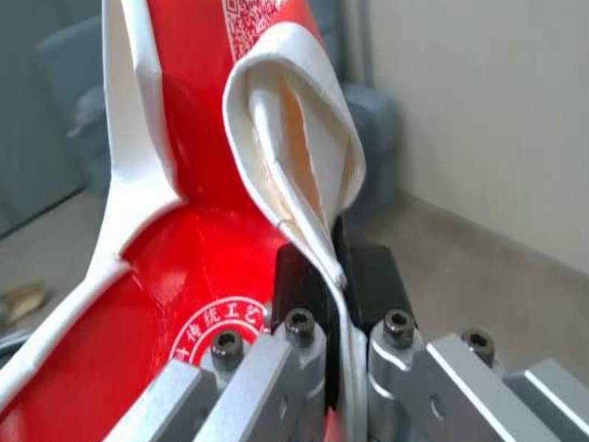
Q: Does the point at 37,293 or the point at 400,68 sit farther from the camera?
A: the point at 37,293
Q: From this vantage point, how far off is the point at 383,44?
A: 111.2 centimeters
Q: Which has more distance from the camera: the point at 393,81 or the point at 584,45?
A: the point at 393,81
Q: What is the true 3D distance from the point at 37,293 to the point at 584,45?
A: 174.2 centimeters
